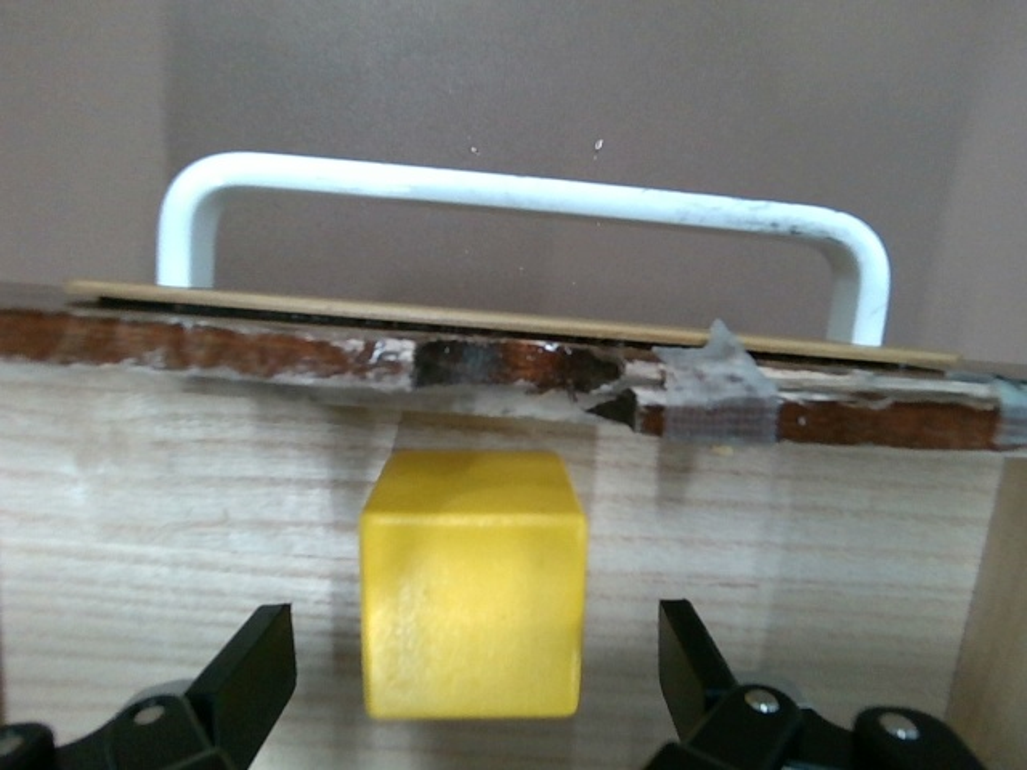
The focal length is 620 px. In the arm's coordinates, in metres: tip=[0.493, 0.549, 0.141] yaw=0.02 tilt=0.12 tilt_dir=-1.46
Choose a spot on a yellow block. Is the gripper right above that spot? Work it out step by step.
Yellow block: pixel (472, 536)
Going straight down, the gripper lands at: (476, 613)
Error right in the image: about 0.002 m
Error up in the image: about 0.036 m
Image right, in the arm's axes = (cos(yaw), sin(yaw)) = (cos(0.02), sin(0.02)) = (1.000, 0.020)
Image up, in the arm's axes = (-sin(yaw), cos(yaw)) = (-0.020, 1.000)
Move = error right * image right + error up * image up = 0.002 * (1.000, 0.020) + 0.036 * (-0.020, 1.000) = (0.001, 0.036) m
Goal = tip + move = (0.493, 0.549) + (0.001, 0.036) = (0.494, 0.585) m
Length of the move = sqrt(0.001^2 + 0.036^2) = 0.036 m
Lined up (within 0.02 m)? 0.036 >= 0.02, so no
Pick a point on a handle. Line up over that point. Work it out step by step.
Handle: pixel (198, 193)
Going straight down, the gripper lands at: (476, 613)
Error right in the image: about -0.056 m
Error up in the image: about 0.107 m
Image right, in the arm's axes = (cos(yaw), sin(yaw)) = (cos(0.02), sin(0.02)) = (1.000, 0.020)
Image up, in the arm's axes = (-sin(yaw), cos(yaw)) = (-0.020, 1.000)
Move = error right * image right + error up * image up = -0.056 * (1.000, 0.020) + 0.107 * (-0.020, 1.000) = (-0.058, 0.106) m
Goal = tip + move = (0.493, 0.549) + (-0.058, 0.106) = (0.435, 0.655) m
Length of the move = sqrt((-0.058)^2 + 0.106^2) = 0.121 m
Lined up before moving (within 0.02 m)? 0.121 >= 0.02, so no
